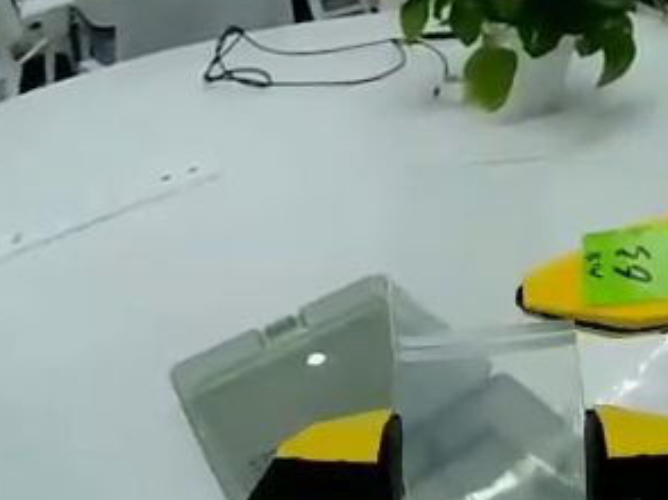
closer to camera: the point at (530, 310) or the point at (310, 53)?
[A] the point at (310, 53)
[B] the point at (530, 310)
[B] the point at (530, 310)
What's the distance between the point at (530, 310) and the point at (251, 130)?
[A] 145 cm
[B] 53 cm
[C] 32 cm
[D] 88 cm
[B] 53 cm
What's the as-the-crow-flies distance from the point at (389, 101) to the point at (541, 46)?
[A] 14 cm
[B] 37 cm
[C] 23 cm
[C] 23 cm
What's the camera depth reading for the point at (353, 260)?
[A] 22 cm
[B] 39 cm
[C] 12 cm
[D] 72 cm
[B] 39 cm
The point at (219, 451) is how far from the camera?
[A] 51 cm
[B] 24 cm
[B] 24 cm
